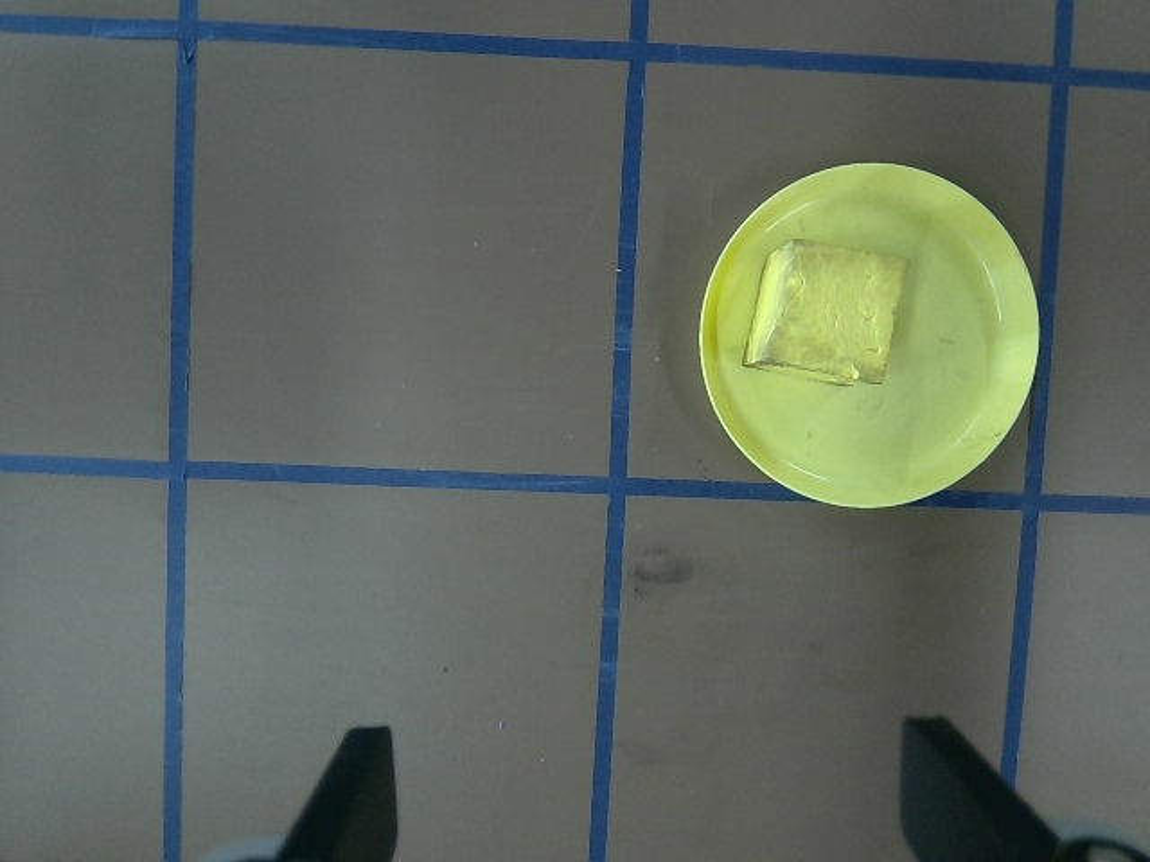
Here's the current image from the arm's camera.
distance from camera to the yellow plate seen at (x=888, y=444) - 46.6 centimeters
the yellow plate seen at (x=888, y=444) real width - 18.4 centimeters
